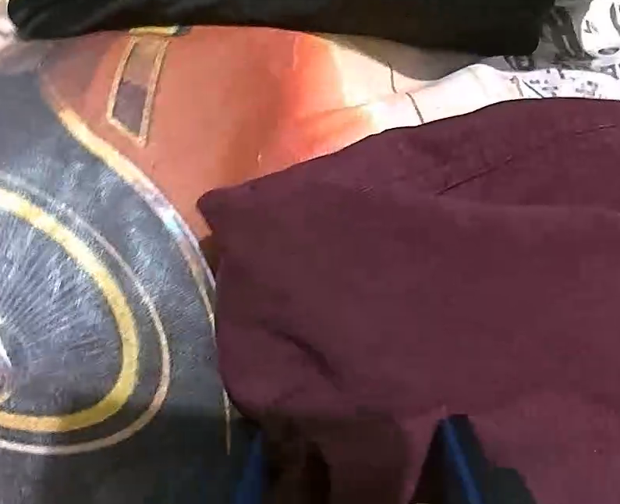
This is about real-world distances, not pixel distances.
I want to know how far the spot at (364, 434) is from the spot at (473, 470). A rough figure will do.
About 3 centimeters.

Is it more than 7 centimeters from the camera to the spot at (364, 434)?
Yep.

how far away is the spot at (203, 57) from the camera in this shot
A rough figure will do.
About 15 centimeters.

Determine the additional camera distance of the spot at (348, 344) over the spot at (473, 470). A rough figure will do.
About 2 centimeters.

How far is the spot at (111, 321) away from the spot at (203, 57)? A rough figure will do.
About 9 centimeters.

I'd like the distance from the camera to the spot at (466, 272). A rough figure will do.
About 11 centimeters.

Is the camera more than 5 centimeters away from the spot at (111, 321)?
Yep.

